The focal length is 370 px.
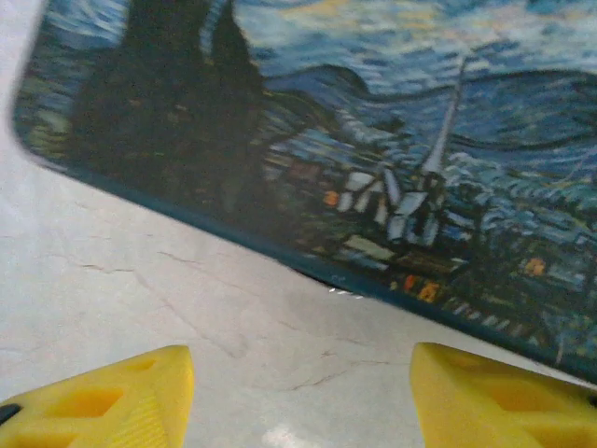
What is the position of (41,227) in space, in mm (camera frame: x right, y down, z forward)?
(-124, 1, 178)

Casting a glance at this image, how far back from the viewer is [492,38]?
0.209 ft

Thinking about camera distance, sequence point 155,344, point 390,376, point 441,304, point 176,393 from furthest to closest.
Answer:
point 155,344
point 390,376
point 176,393
point 441,304

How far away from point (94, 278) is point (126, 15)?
0.408 feet

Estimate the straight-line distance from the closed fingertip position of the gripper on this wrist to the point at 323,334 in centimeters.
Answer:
5.0

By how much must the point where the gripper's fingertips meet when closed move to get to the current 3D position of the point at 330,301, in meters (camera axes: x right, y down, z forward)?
(0.013, -0.005, 0.049)

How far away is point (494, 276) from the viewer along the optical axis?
0.061 m

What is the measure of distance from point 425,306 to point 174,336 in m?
0.123

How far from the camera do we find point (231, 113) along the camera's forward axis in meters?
0.075

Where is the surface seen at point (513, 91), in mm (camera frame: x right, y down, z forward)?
(38, -23, 62)

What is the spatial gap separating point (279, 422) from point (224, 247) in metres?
0.073

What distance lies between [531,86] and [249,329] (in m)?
0.124

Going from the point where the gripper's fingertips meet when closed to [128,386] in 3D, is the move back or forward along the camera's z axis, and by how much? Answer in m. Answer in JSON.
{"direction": "back", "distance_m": 0.023}

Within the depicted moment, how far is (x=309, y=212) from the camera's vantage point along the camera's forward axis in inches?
2.74

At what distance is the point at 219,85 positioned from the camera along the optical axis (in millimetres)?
76

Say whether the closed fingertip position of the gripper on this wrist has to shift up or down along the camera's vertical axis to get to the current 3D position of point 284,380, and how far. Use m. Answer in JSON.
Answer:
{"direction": "down", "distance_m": 0.026}

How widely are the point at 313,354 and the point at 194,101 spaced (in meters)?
0.104

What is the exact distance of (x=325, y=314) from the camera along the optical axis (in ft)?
0.465

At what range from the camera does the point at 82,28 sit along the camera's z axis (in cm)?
8.6

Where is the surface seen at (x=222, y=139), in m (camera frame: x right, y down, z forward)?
(-0.015, -0.018, 0.075)

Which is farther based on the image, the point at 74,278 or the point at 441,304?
the point at 74,278

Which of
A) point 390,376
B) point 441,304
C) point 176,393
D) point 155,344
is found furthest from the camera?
point 155,344

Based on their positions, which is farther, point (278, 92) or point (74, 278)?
point (74, 278)

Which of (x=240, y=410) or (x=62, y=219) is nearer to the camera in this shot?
(x=240, y=410)

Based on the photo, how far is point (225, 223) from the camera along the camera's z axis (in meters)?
0.074

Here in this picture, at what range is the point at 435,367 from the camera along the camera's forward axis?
0.077m
